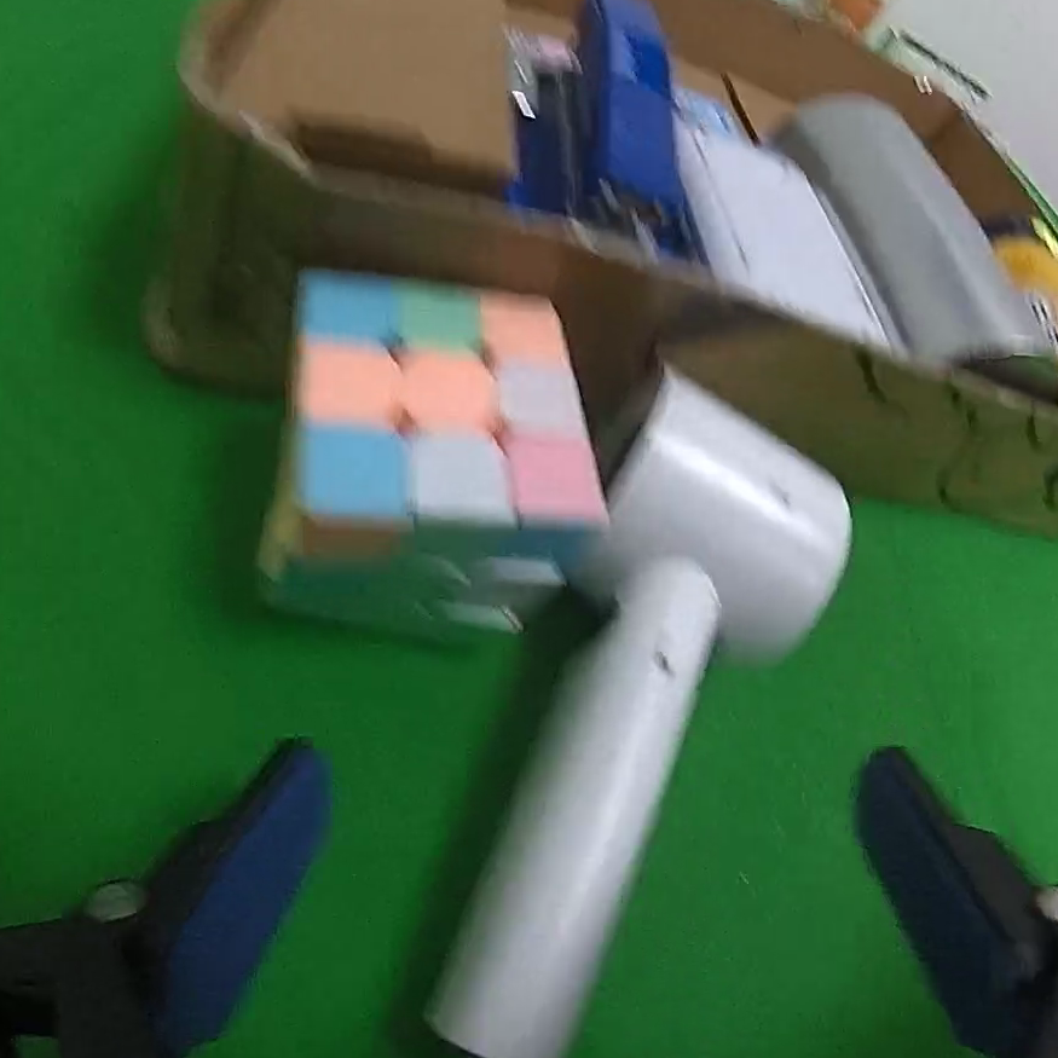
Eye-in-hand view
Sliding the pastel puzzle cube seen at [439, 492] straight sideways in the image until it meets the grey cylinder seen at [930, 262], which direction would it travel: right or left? Right
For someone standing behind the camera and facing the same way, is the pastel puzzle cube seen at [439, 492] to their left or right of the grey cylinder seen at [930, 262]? Left
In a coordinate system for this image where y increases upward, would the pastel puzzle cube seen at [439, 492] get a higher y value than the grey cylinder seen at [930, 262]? No
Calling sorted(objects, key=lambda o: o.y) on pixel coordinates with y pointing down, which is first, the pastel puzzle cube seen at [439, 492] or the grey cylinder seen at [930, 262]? The grey cylinder
